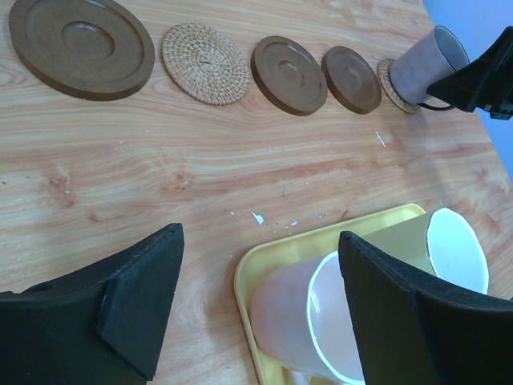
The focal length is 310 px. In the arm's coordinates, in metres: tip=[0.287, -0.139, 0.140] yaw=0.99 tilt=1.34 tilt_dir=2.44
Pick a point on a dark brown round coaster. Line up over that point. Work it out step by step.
Dark brown round coaster: pixel (287, 74)
Where the gripper would land: (184, 276)
Error right in the image ≈ 0.092 m
Error up in the image ≈ 0.257 m
Image right, in the arm's axes = (cos(yaw), sin(yaw)) = (cos(0.99), sin(0.99)) = (0.549, 0.836)
Image up, in the arm's axes = (-sin(yaw), cos(yaw)) = (-0.836, 0.549)
Move = error right × image right + error up × image up = 0.092 × (0.549, 0.836) + 0.257 × (-0.836, 0.549) = (-0.164, 0.218) m
Goal = tip + move = (0.287, -0.139) + (-0.164, 0.218) = (0.123, 0.079) m
Distance to move = √((-0.164)² + 0.218²) = 0.273 m
Lined up before moving (within 0.02 m)? 0.273 ≥ 0.02, so no
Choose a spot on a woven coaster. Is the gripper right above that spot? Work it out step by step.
Woven coaster: pixel (203, 62)
Where the gripper would land: (184, 276)
Error right in the image ≈ -0.013 m, ignoring height (the point only appears right of the landing spot because of the viewpoint)
Error up in the image ≈ 0.220 m
Image right, in the arm's axes = (cos(yaw), sin(yaw)) = (cos(0.99), sin(0.99)) = (0.549, 0.836)
Image up, in the arm's axes = (-sin(yaw), cos(yaw)) = (-0.836, 0.549)
Move = error right × image right + error up × image up = -0.013 × (0.549, 0.836) + 0.220 × (-0.836, 0.549) = (-0.191, 0.110) m
Goal = tip + move = (0.287, -0.139) + (-0.191, 0.110) = (0.096, -0.029) m
Distance to move = √((-0.191)² + 0.110²) = 0.220 m
Lined up (within 0.02 m)? 0.220 ≥ 0.02, so no
